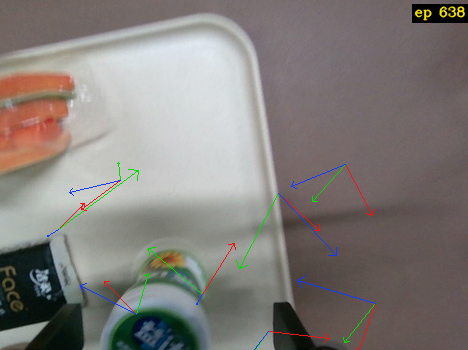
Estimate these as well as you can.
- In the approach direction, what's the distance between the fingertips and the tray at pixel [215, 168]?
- Looks like 0.082 m.
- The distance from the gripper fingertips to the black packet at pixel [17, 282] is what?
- The fingertips are 0.125 m from the black packet at pixel [17, 282].
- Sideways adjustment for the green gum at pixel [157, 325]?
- Estimate: 0.011 m left.
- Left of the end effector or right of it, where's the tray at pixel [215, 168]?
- Easy: right.
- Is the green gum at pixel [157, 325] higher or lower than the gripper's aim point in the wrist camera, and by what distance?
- About 0.010 m down.
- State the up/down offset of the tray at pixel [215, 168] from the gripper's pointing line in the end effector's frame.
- Nudge it 0.062 m up.
